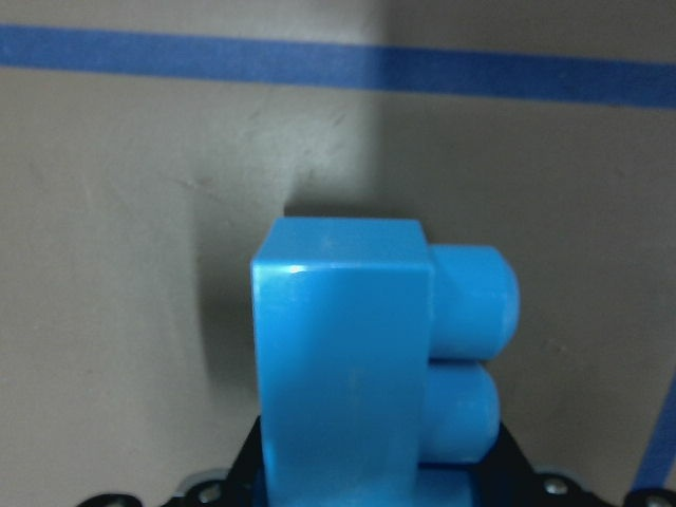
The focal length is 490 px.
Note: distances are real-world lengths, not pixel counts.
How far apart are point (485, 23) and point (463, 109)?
0.070 feet

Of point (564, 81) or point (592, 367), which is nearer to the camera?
point (564, 81)

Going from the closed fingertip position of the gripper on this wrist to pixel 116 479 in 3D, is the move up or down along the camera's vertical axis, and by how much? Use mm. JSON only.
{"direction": "down", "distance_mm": 24}

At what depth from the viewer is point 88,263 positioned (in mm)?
152

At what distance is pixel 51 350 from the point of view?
161 mm

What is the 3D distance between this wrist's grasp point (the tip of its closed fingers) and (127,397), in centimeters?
8.5

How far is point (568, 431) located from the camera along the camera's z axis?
162 millimetres

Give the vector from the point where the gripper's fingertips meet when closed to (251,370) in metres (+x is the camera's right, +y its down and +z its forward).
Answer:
(-0.042, -0.019, 0.003)

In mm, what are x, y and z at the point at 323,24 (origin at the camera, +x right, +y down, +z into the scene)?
(-4, -60, 128)

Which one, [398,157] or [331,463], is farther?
[398,157]

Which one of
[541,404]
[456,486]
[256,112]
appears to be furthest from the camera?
[541,404]

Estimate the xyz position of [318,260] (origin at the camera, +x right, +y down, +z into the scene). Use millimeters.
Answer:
(-5, 1, 108)

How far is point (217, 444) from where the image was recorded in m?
0.170

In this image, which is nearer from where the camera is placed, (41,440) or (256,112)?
(256,112)

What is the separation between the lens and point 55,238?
14.9 cm

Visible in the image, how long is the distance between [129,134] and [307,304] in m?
0.077

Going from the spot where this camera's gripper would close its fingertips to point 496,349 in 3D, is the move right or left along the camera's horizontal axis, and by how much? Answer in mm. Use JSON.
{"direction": "right", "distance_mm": 27}

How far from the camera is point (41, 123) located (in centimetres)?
14.0

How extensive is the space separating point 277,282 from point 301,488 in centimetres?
5.1

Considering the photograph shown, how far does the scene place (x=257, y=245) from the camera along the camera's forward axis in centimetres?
14.9

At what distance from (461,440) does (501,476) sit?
0.042ft

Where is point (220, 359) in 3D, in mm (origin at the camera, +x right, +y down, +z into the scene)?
(-39, 34, 160)

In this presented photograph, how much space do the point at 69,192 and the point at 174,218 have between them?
0.032 m

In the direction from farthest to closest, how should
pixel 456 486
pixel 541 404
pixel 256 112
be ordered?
pixel 541 404, pixel 256 112, pixel 456 486

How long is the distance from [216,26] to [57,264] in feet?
0.284

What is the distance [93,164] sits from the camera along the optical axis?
14.3 cm

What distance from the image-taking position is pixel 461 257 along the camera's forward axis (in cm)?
12.4
